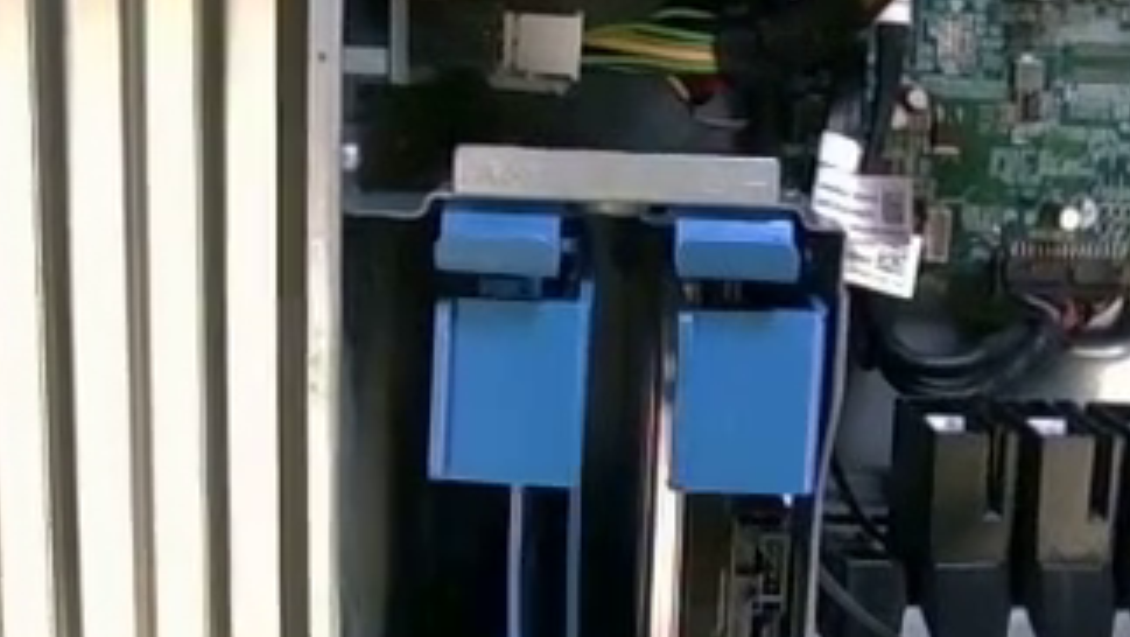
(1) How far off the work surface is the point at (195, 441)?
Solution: It's 0.0 centimetres up.
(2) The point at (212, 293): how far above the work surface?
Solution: Its height is 0.0 centimetres.
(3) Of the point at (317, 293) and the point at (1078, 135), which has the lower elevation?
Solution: It's the point at (1078, 135).
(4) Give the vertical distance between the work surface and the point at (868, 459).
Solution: It's 1.6 centimetres up.
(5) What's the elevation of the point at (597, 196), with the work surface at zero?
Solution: Its height is 15.7 centimetres.
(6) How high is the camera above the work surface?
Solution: It's 34.4 centimetres up.
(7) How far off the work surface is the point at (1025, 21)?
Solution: Its height is 1.6 centimetres.
